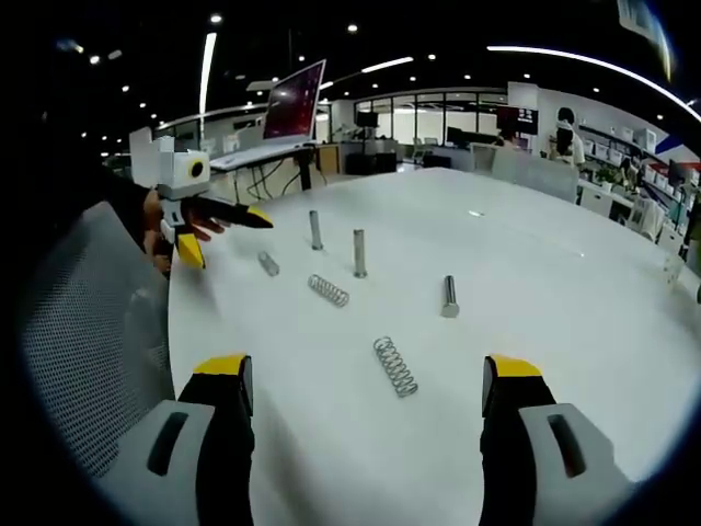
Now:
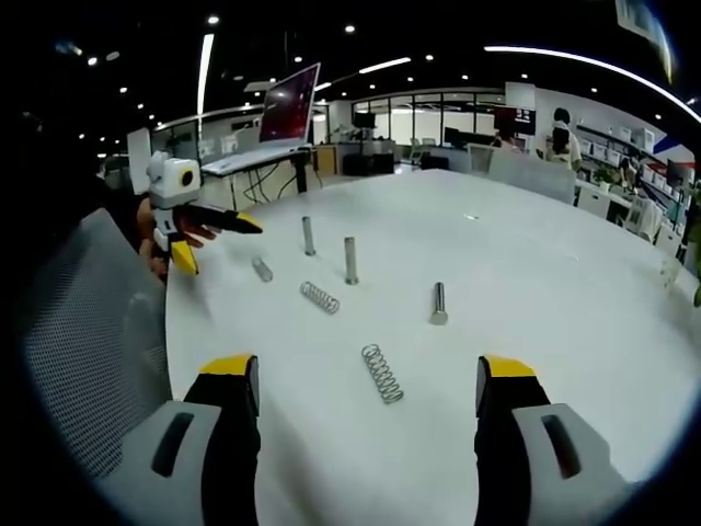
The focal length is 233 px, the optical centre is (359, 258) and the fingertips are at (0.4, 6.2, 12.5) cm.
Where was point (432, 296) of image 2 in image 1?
[442, 289]
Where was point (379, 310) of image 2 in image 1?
[389, 303]
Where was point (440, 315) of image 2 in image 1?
[452, 307]
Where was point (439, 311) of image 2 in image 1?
[451, 304]
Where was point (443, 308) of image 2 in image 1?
[454, 301]
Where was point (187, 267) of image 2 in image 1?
[194, 261]
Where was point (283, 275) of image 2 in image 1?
[289, 269]
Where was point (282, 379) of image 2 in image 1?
[285, 374]
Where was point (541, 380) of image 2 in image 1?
[546, 380]
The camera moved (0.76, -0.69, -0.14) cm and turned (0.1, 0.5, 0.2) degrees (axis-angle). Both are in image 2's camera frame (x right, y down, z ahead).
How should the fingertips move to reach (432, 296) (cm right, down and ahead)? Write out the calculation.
In image 1: (442, 289)
Lens distortion: small
Corrected for the turn = (442, 289) rotated by (-0.1, -0.5, -0.2) degrees = (440, 289)
Parallax in x = 440 − 432 = 8 px, too small to triangulate
Depth by eye ≈ 25.3 cm
Right of the camera ≈ 8.3 cm
Down from the camera ≈ 4.3 cm
Offset = (right, down, depth) − fingertips = (8.3, 4.3, 25.3) − (0.4, 6.2, 12.5) = (7.9, -1.9, 12.8) cm
Is that point where the fingertips would close? no
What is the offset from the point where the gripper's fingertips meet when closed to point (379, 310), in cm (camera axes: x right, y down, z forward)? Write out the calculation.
In image 1: (389, 303)
Lens distortion: small
Corrected for the turn = (389, 303) rotated by (-0.1, -0.5, -0.2) degrees = (387, 303)
Parallax in x = 387 − 379 = 8 px, too small to triangulate
Depth by eye ≈ 23.7 cm
Right of the camera = (x − centre x) × depth / focal length = (379 − 359) × 23.7 / 233 = 2.0 cm
Down from the camera = (y − centre y) × depth / focal length = (310 − 258) × 23.7 / 233 = 5.3 cm
Offset = (right, down, depth) − fingertips = (2.0, 5.3, 23.7) − (0.4, 6.2, 12.5) = (1.6, -0.9, 11.2) cm
Is that point where the fingertips would close? no
